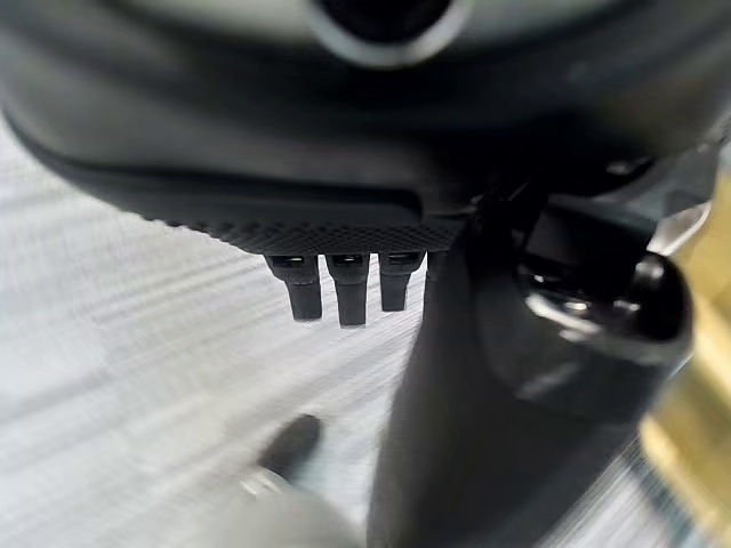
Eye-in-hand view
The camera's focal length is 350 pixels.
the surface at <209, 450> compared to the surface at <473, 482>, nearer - The surface at <473, 482>.
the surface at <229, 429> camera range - 0.536m.
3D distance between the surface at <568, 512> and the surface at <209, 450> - 0.576m.
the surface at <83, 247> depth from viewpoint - 0.558m.
